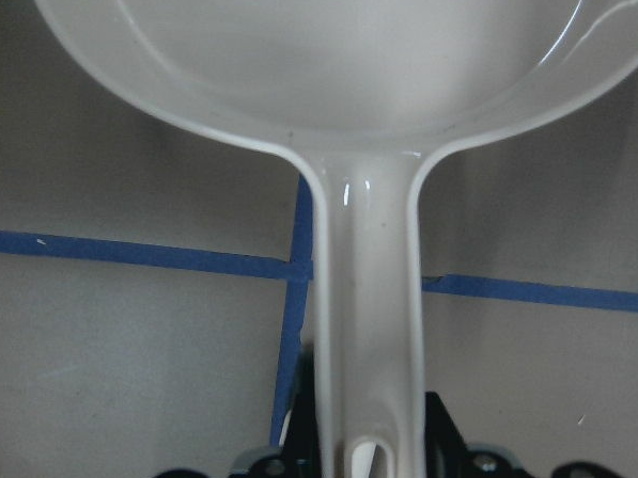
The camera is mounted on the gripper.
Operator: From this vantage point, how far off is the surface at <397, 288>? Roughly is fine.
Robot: About 0.14 m
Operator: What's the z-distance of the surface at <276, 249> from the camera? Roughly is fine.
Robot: About 0.23 m
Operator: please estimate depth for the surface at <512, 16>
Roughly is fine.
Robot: About 0.21 m
